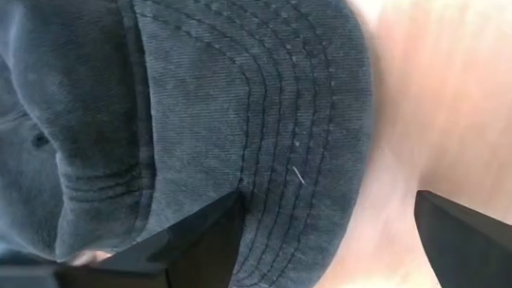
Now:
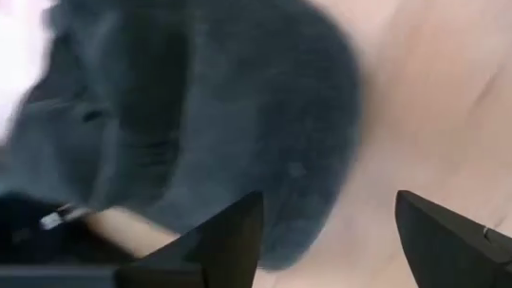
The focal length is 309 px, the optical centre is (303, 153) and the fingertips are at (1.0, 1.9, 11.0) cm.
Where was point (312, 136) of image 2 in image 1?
[314, 132]
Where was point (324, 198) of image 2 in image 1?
[338, 205]
